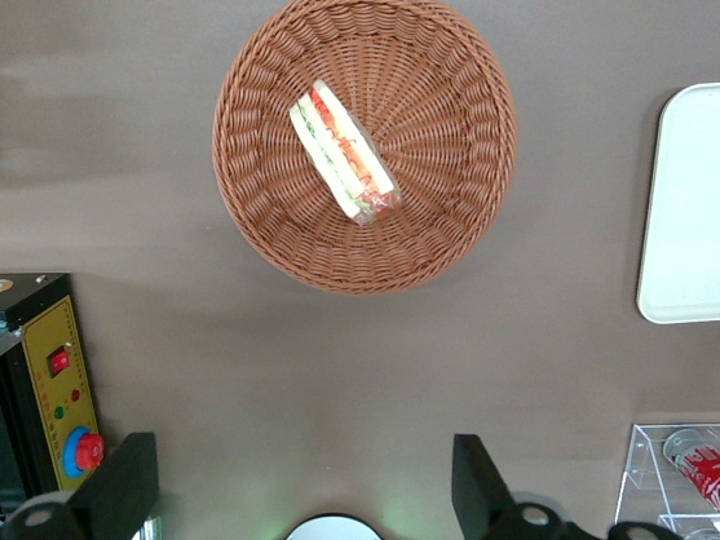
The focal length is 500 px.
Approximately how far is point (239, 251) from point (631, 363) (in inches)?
19.60

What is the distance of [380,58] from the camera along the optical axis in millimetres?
503

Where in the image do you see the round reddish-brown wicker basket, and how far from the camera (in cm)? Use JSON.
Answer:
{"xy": [447, 224], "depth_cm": 54.1}

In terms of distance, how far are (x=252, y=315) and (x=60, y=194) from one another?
254mm

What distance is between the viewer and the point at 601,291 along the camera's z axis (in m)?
0.597

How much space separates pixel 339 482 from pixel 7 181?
1.804 feet

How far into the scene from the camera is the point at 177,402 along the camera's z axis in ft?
2.087

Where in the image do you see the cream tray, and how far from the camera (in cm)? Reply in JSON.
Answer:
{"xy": [706, 209], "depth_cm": 56.6}

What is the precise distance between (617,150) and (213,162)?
0.424 meters

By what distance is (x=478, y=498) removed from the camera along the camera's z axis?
0.116 m

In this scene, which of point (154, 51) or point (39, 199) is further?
point (39, 199)

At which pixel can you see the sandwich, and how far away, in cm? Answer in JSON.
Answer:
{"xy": [344, 155], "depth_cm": 44.7}

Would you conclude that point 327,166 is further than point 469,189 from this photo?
No

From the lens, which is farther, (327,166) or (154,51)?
(154,51)

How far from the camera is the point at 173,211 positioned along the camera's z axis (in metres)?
0.560

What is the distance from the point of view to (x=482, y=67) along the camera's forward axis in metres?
0.462

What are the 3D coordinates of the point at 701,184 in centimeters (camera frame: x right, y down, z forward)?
(37.2, -9.4, 55.7)

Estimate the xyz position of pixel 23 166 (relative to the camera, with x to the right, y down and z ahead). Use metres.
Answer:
(-0.371, -0.115, 0.541)

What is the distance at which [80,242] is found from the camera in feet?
1.867

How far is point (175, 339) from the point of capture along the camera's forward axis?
0.609 metres
